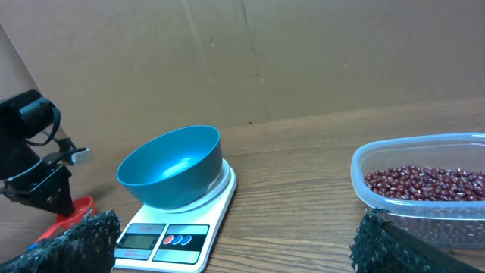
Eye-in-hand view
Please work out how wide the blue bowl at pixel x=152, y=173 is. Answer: 13.7 cm.
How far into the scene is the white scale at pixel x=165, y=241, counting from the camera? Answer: 33.4 cm.
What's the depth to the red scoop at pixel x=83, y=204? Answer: 47.6 cm.
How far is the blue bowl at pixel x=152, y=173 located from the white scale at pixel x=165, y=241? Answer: 14.2 cm.
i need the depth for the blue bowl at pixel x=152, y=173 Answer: 43.9 cm.
